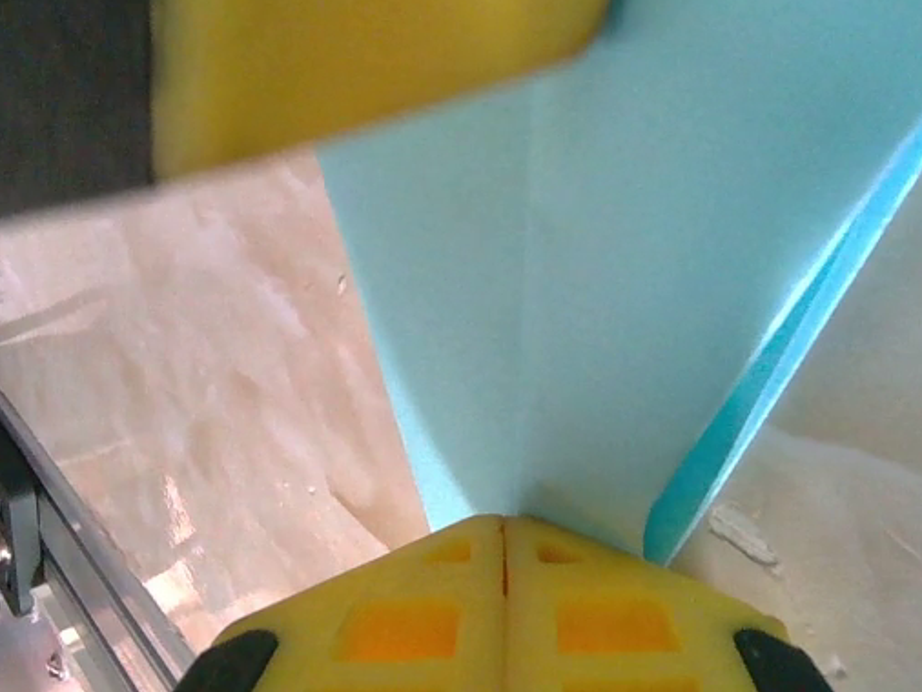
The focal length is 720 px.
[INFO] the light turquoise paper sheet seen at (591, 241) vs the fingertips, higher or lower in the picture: higher
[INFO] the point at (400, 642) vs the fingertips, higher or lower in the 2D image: lower
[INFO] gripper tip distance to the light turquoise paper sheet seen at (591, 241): 1.7 in
